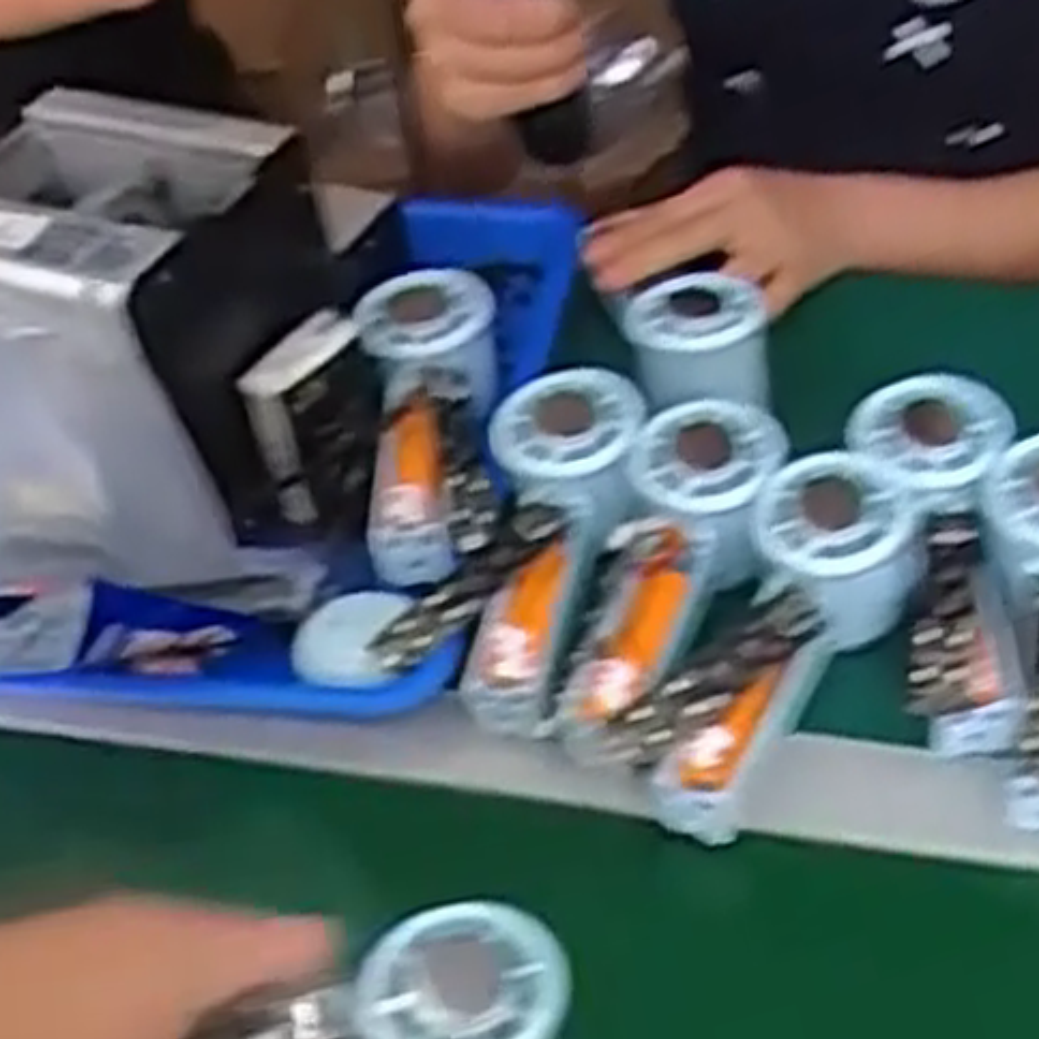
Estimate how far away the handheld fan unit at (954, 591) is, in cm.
62.6
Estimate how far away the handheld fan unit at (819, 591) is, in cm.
61.6
